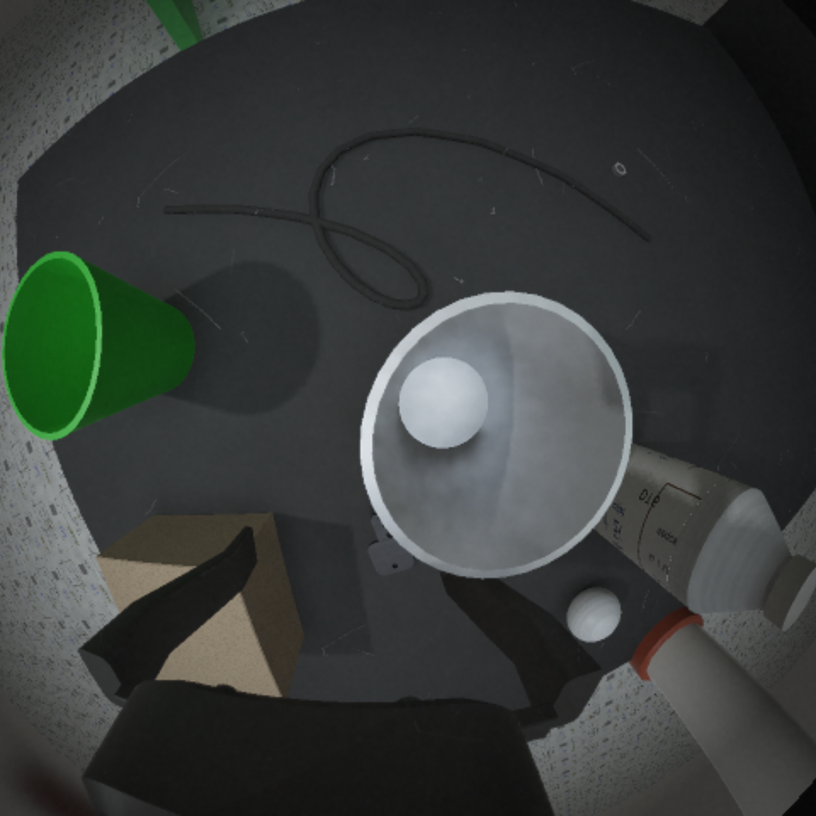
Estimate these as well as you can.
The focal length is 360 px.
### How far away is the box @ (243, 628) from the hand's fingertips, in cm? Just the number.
7.6

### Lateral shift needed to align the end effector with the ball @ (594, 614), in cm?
16.4 right

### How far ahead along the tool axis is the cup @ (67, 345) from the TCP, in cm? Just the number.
2.2

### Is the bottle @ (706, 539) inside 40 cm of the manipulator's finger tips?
yes

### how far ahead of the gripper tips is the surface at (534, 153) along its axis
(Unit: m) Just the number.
0.073

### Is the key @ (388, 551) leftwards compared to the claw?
no

